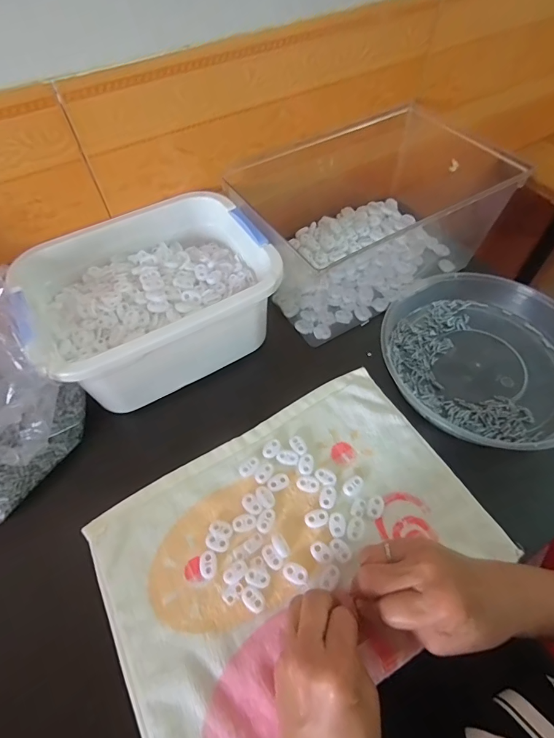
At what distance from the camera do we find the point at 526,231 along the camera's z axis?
3.661 ft

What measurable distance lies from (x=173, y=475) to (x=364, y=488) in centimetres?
19.1

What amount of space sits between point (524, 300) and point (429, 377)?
174 mm

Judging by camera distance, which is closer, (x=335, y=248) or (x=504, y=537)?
(x=504, y=537)

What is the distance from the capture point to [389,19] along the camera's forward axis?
451 mm

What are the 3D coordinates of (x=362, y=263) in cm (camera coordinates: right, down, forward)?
(11.9, -14.8, 54.1)

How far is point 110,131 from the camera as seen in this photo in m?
0.383

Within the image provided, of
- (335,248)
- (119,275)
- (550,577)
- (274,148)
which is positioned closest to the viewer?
(550,577)

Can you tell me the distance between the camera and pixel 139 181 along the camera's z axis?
0.433 m

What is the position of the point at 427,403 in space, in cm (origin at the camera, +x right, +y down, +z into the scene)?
(16.3, 3.8, 42.1)

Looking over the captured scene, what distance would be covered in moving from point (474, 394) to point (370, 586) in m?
0.254

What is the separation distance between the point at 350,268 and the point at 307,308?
94 mm

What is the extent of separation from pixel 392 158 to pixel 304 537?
536 millimetres

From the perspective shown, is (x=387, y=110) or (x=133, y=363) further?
(x=387, y=110)

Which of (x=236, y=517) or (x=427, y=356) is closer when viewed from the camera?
(x=236, y=517)

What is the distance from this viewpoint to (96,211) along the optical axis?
43.3 centimetres

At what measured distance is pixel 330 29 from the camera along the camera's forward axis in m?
0.426

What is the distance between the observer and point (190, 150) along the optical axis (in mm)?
431

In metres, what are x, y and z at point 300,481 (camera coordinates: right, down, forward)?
(0.023, 0.111, 0.384)

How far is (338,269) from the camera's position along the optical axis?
1.782ft

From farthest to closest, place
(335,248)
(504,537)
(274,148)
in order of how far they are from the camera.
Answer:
(335,248), (274,148), (504,537)

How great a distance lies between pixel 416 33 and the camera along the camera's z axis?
1.612 ft

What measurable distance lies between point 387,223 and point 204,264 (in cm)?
30.1
